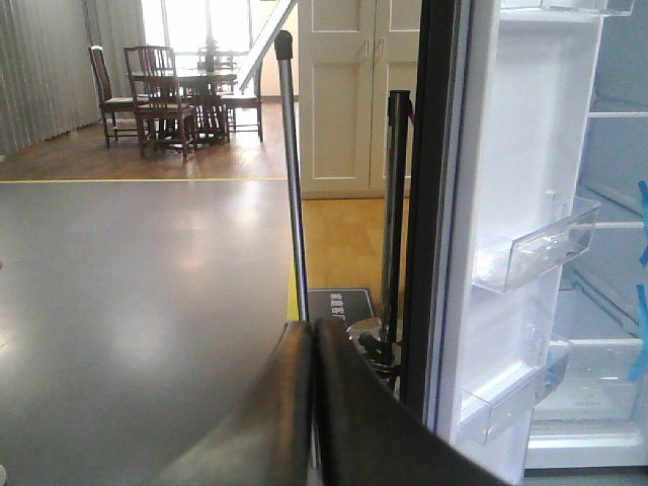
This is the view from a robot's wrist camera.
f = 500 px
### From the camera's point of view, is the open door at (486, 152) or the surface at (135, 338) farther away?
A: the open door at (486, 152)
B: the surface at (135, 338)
B

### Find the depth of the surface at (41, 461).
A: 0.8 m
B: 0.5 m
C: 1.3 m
C

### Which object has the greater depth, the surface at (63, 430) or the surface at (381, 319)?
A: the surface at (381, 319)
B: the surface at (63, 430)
A

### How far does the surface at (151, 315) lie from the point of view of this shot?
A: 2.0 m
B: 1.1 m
A

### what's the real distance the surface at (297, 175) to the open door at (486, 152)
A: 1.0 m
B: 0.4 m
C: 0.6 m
B

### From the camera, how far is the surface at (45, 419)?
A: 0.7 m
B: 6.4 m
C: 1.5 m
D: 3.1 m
C

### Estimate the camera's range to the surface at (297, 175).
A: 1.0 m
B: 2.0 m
A

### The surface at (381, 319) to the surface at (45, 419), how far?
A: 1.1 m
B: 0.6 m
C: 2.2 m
A

